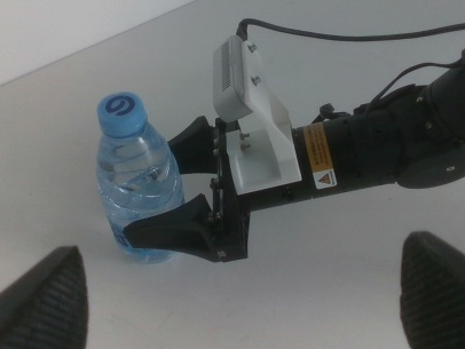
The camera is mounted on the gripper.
the bottle at pixel (139, 179) sideways correction - left by 7cm
TCP lateral offset to the cap at pixel (121, 112) - left by 8cm
TCP advance needed to reach the bottle at pixel (139, 179) - 23cm
